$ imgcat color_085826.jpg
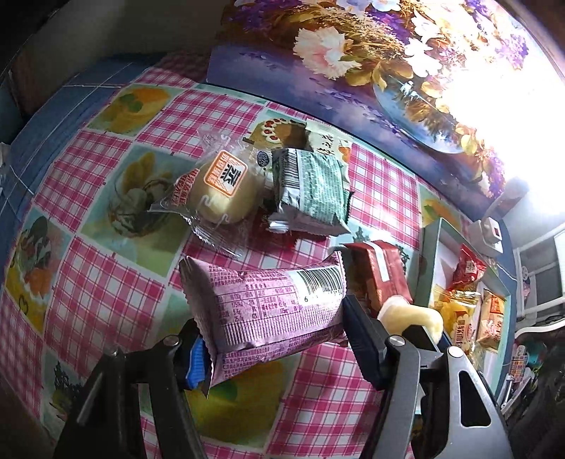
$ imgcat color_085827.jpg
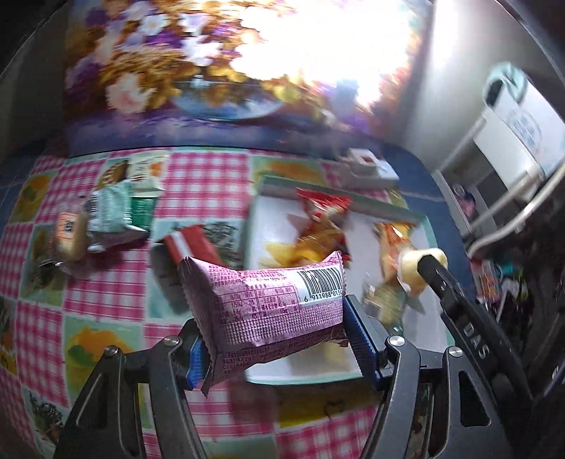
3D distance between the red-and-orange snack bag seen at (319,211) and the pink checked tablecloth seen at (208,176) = 0.165 meters
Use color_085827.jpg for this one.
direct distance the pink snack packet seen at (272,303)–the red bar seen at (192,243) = 0.150 meters
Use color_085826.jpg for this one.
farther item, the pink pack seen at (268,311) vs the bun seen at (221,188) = The bun
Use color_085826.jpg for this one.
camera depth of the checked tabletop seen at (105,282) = 0.144 meters
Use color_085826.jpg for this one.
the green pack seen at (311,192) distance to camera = 0.158 meters
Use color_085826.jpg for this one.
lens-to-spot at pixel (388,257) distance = 0.188 meters
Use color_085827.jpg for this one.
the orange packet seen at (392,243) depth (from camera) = 0.269 meters
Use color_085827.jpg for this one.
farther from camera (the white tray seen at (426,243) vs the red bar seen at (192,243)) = The white tray
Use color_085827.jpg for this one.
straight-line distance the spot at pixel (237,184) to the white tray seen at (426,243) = 0.325 meters
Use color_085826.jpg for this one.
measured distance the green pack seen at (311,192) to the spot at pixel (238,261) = 0.082 meters
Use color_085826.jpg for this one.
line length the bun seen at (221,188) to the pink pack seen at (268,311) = 0.104 meters
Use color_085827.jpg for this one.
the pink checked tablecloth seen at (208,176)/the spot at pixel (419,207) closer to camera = The pink checked tablecloth seen at (208,176)
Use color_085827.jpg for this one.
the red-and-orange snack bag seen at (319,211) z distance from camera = 0.235 meters
